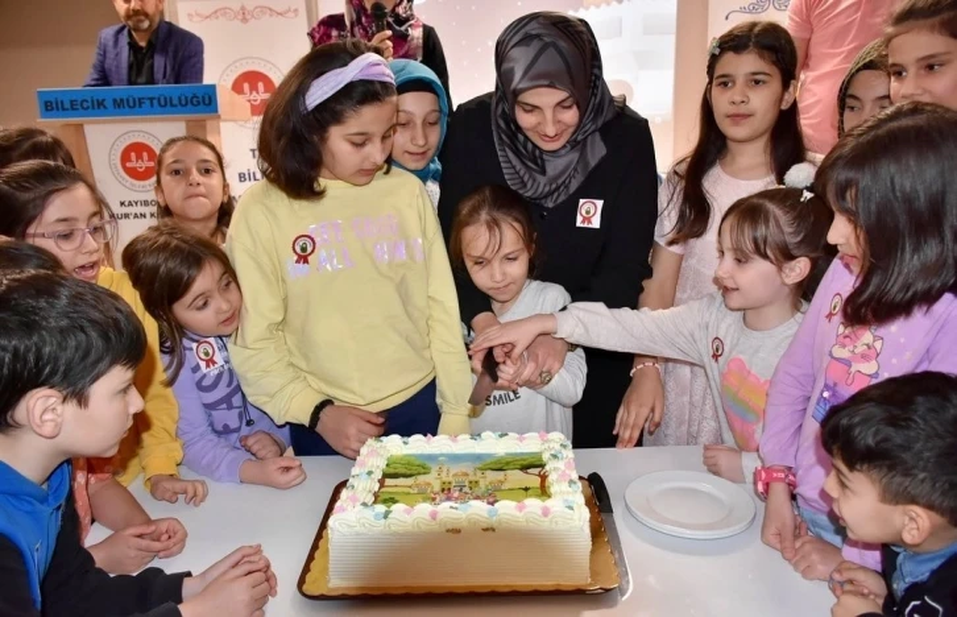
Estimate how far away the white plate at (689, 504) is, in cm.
148.0
